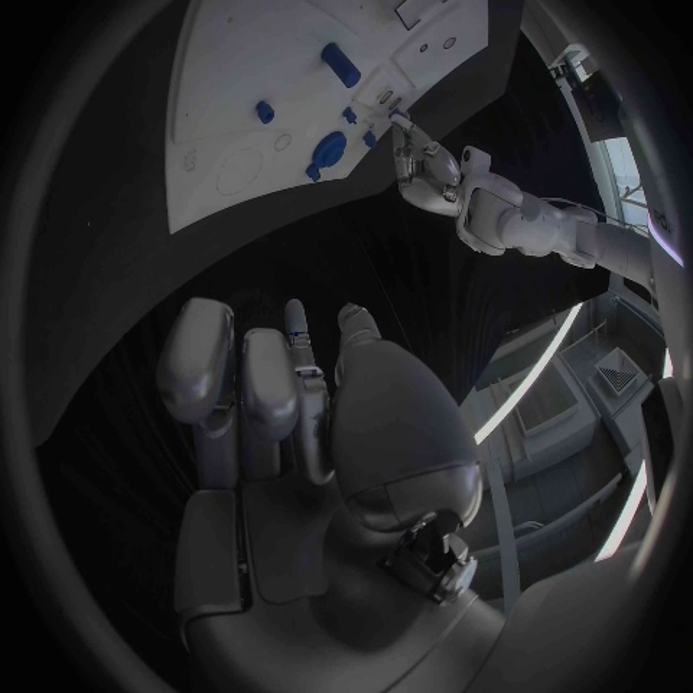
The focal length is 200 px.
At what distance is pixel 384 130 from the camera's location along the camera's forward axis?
297mm

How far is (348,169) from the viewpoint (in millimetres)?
373

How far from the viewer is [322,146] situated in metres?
0.234

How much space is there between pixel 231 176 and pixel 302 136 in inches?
4.03

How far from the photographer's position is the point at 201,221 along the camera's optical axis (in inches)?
7.99

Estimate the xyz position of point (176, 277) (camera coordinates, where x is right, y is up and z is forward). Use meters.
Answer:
(-0.273, 0.089, 0.245)

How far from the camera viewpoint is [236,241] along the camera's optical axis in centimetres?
31.4

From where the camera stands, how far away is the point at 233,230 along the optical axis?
27.9 cm

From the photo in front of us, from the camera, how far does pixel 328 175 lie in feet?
1.118

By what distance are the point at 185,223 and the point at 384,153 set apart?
0.465 m

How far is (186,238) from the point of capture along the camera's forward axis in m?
0.203

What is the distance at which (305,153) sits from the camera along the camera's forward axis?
0.771ft

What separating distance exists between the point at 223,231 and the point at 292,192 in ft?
0.462

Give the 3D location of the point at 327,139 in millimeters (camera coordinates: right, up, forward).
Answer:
(-23, 248, 230)

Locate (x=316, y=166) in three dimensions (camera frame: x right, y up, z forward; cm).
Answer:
(-4.2, 23.7, 26.9)
